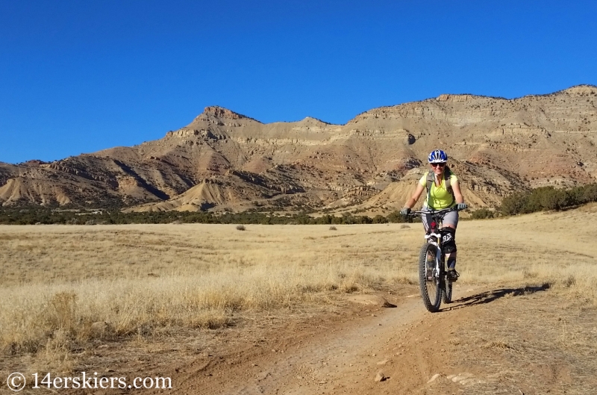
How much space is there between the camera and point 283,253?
26062mm

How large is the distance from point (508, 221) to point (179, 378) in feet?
167

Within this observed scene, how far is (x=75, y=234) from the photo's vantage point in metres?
32.5

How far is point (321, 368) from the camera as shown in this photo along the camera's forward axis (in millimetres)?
4883

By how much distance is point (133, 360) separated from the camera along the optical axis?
488 cm

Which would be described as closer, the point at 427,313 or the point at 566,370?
the point at 566,370

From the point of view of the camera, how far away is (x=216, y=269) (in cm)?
1920

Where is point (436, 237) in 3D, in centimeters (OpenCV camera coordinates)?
(214, 62, 748)

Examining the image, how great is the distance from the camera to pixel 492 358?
4.51m

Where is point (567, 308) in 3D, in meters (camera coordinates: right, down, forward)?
(4.07, 1.68, 7.27)

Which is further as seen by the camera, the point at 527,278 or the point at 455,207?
the point at 527,278

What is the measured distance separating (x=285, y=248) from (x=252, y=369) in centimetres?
2532

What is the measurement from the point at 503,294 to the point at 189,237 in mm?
29347

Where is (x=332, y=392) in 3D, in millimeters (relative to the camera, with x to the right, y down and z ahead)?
(296, 1697, 4184)

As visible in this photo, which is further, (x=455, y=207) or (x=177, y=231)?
(x=177, y=231)

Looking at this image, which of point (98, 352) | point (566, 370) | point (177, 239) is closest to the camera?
point (566, 370)

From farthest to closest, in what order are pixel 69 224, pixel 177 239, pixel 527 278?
pixel 69 224 > pixel 177 239 > pixel 527 278

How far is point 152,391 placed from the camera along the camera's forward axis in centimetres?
420

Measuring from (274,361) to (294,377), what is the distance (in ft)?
1.71

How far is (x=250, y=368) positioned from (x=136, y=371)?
1.09m

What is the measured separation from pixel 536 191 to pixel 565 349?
59445mm

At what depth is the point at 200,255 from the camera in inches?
1034

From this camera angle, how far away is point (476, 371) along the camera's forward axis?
4.18 metres
